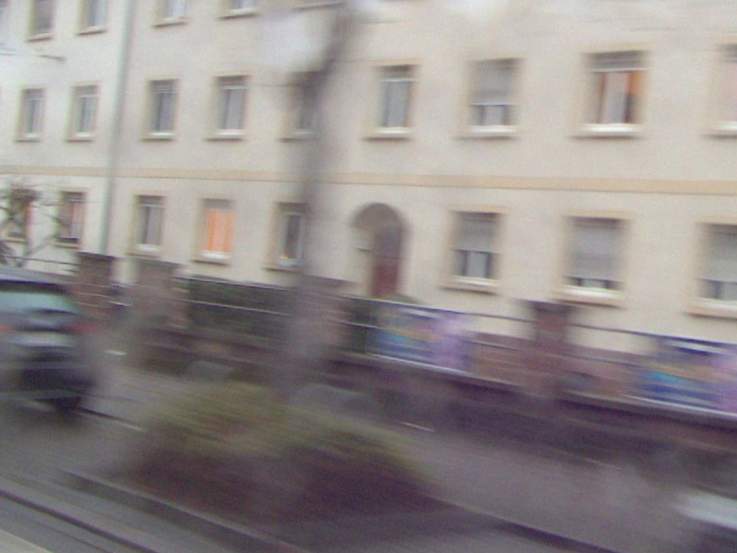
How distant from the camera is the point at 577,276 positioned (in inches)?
632

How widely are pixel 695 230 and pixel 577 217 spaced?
2.37 m

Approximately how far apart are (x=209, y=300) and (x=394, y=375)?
420 centimetres

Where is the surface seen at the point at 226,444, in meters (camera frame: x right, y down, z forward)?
(-0.93, 1.10, 6.08)

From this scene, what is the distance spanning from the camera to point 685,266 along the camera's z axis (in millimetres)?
14417

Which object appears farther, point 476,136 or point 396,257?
point 396,257

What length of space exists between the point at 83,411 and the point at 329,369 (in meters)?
3.22

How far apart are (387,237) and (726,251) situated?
27.4ft

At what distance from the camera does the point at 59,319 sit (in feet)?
28.4

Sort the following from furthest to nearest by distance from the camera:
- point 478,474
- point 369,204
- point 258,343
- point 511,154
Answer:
point 369,204, point 511,154, point 258,343, point 478,474

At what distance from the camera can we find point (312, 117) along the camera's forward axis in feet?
21.0

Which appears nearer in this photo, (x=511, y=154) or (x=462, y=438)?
(x=462, y=438)

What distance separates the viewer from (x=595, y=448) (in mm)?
8741

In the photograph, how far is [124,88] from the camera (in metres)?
26.1

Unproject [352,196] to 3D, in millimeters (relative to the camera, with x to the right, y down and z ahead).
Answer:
(-275, -1703, 19924)

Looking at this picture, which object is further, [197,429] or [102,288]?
[102,288]

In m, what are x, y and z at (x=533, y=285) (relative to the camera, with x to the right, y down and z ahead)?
(3.18, 0.15, 16.48)

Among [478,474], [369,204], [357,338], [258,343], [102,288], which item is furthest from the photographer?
[369,204]

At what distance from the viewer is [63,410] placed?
9268 mm

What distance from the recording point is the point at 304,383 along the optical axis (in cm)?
635

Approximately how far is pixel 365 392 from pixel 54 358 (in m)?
3.66

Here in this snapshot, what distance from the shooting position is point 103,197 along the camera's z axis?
86.3ft

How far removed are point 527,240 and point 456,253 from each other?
1.84 m
